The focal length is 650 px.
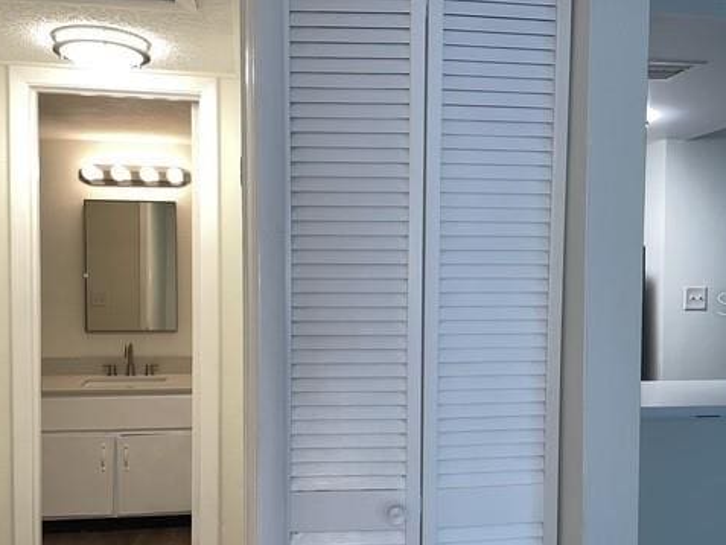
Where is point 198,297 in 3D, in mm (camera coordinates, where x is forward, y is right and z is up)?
(2643, -663, -103)

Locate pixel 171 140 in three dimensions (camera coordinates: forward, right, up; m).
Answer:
(3.79, -1.10, 0.75)

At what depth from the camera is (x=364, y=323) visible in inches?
49.8

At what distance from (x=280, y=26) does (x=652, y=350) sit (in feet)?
10.1

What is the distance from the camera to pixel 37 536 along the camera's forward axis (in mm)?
2548

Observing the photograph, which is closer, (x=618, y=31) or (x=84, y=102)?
(x=618, y=31)

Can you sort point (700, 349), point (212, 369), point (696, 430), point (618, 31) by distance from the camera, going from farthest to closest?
1. point (700, 349)
2. point (212, 369)
3. point (696, 430)
4. point (618, 31)

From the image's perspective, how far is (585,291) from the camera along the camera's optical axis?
1.24 metres

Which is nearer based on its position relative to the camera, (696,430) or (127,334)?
(696,430)

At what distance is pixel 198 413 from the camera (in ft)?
8.65

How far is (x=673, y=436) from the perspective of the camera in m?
1.78

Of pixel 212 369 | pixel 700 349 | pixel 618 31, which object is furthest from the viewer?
pixel 700 349

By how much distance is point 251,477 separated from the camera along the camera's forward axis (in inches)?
50.2

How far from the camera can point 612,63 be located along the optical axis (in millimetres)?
1247

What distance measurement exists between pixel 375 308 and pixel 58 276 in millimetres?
3059

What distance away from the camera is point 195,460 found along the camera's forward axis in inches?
104

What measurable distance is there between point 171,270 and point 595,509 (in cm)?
306

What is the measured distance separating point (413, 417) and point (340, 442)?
151 mm

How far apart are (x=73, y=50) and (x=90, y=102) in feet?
2.75

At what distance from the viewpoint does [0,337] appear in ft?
8.27

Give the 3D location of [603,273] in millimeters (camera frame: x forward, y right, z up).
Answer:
(1242, 460, -2)

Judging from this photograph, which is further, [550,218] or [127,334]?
[127,334]

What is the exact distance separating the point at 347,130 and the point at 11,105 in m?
1.86
